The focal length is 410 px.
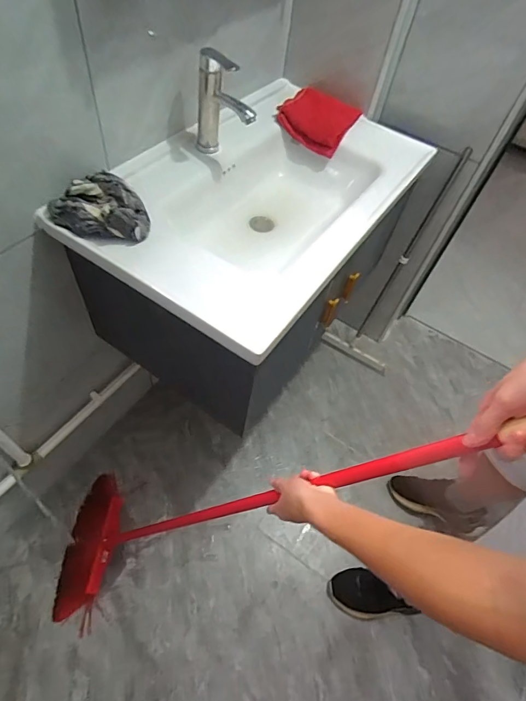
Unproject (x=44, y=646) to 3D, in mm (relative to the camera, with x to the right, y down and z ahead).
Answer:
(-540, 729, 1014)

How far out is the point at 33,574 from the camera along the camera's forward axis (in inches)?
43.36

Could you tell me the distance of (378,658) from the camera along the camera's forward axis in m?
1.082

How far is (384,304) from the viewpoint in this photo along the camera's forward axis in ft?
4.730

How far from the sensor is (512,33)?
0.868m

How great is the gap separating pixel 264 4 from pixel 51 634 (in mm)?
1541

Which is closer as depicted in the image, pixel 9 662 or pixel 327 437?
pixel 9 662

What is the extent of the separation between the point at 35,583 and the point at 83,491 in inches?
9.80

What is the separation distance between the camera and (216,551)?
117.3 cm

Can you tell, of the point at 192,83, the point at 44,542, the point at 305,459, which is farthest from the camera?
the point at 305,459

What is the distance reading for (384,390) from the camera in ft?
5.004

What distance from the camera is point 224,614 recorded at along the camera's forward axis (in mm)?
1094

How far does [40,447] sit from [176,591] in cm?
52.4

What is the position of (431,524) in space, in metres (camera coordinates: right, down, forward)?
(0.507, 0.525, 1.239)

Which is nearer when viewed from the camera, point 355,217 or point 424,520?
point 355,217

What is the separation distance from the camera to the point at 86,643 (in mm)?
1022

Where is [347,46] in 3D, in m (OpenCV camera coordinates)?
(0.198, -0.711, 0.962)

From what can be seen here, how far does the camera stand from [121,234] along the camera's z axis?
695 millimetres

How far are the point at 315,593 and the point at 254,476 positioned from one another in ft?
1.192

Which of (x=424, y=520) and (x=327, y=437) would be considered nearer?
(x=424, y=520)

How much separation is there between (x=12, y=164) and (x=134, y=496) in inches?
37.45

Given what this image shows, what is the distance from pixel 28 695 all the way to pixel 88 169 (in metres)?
1.193

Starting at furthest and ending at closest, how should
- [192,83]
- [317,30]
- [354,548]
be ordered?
[317,30]
[192,83]
[354,548]
